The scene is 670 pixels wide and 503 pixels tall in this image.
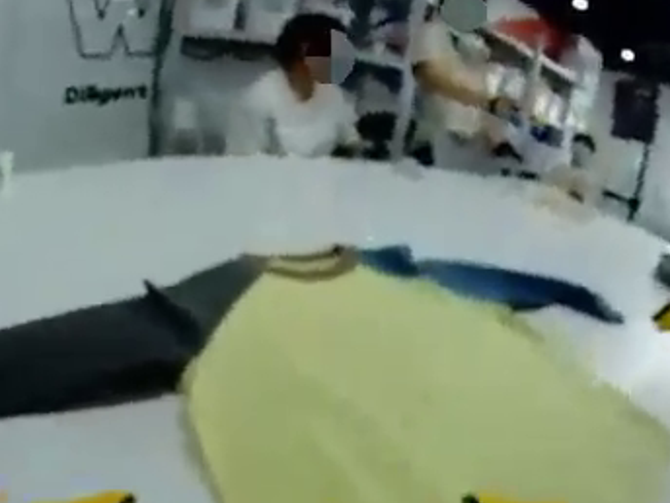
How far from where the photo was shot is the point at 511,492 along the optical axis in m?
0.16

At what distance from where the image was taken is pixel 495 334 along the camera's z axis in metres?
0.22

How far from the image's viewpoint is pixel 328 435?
14.4 centimetres

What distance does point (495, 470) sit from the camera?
0.531 feet

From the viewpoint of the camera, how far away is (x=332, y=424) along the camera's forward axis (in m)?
0.15

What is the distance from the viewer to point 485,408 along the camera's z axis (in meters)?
0.18

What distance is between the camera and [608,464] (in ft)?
0.63

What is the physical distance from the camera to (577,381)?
0.23 metres
